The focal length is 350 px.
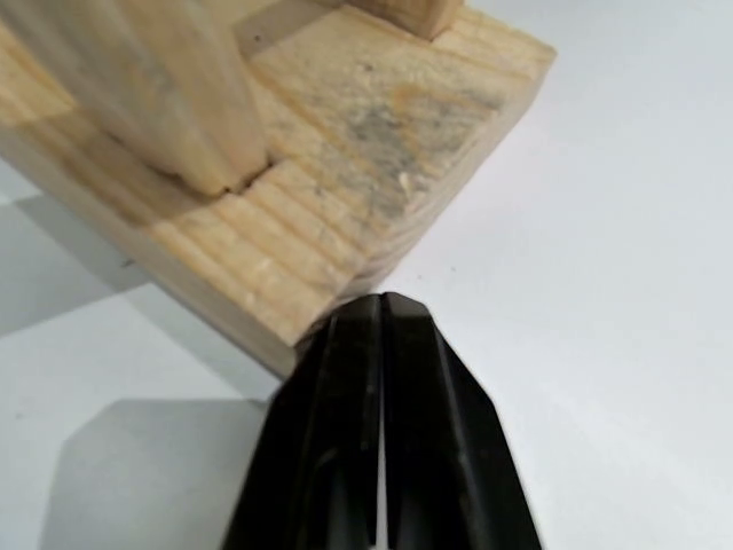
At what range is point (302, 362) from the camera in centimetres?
7.1

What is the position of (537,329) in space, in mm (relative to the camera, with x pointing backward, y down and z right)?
(-102, 11, 48)

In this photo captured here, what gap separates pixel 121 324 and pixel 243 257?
0.136 feet

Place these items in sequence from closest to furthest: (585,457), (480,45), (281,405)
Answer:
(281,405)
(585,457)
(480,45)

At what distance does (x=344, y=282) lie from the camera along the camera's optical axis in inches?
3.08

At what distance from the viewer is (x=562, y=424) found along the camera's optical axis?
9.1 cm

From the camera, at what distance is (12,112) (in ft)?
0.284

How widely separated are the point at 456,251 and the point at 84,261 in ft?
0.348

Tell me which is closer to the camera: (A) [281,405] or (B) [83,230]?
(A) [281,405]

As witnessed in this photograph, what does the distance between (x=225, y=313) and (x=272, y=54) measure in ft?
0.271

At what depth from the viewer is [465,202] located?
11.5 cm

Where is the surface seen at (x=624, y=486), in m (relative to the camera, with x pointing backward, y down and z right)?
(-0.085, 0.048, 0.062)

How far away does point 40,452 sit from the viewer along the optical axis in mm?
78

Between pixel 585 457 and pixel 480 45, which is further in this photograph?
pixel 480 45

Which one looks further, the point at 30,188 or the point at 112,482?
the point at 30,188

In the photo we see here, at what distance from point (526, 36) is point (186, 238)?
0.458ft

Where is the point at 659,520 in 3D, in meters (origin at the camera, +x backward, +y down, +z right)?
(-0.082, 0.055, 0.068)

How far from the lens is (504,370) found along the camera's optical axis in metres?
0.095

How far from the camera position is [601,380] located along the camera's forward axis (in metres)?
0.097

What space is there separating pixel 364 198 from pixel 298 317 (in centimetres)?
3.5

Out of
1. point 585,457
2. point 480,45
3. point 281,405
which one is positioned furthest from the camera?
point 480,45

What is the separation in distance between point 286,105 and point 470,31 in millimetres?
77

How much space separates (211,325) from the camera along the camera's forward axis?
0.093 metres
